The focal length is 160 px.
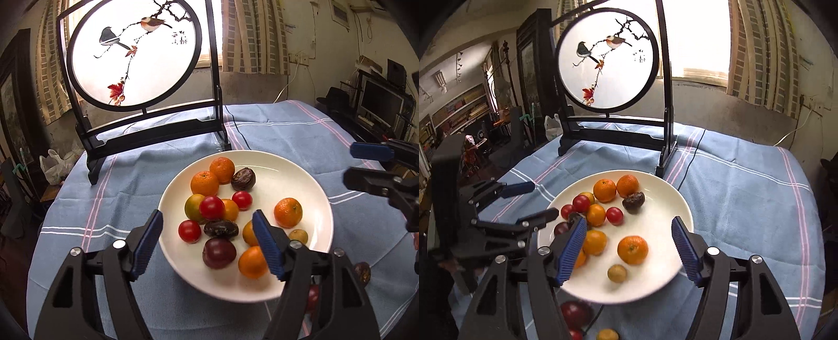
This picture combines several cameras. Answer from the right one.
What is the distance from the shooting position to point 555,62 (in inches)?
13.53

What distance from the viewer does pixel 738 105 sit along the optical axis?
28.64 inches

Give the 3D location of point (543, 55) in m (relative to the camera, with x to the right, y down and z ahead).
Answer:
(-0.795, -1.131, 1.000)

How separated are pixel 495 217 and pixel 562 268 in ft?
1.28

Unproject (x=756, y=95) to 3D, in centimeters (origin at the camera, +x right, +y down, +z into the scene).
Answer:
(59.2, -38.4, 50.1)

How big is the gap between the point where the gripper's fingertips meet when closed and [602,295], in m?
0.12

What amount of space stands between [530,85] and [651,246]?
6.050 ft

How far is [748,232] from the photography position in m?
0.22

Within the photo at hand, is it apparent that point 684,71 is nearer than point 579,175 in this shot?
No

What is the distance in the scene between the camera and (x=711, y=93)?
78.4 cm

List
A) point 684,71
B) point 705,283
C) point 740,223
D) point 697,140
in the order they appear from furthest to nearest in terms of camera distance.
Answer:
point 684,71 → point 697,140 → point 740,223 → point 705,283

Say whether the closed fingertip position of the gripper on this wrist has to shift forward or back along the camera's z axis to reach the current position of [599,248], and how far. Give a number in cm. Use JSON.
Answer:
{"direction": "forward", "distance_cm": 8.3}

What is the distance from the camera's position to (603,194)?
0.29 meters

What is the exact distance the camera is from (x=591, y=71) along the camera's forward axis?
0.34m

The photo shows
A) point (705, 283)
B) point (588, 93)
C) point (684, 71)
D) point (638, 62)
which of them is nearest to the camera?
point (705, 283)

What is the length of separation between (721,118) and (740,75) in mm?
335

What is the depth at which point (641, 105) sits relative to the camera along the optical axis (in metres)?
1.09

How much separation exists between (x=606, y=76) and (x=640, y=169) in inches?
10.07

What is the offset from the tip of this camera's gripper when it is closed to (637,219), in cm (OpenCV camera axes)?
(1.2, 3.6, 14.6)

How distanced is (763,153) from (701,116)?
61.1cm

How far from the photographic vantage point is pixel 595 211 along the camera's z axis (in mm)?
259

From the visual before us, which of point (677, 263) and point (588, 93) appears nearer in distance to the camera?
point (677, 263)

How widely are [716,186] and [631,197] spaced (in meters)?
0.19

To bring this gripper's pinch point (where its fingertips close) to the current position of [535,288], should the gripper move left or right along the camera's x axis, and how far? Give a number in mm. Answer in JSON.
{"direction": "left", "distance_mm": 41}

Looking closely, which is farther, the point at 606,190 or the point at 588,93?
the point at 588,93

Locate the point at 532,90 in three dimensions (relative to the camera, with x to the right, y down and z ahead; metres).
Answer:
(-1.019, -0.929, 1.287)

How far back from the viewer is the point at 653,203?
29.2 centimetres
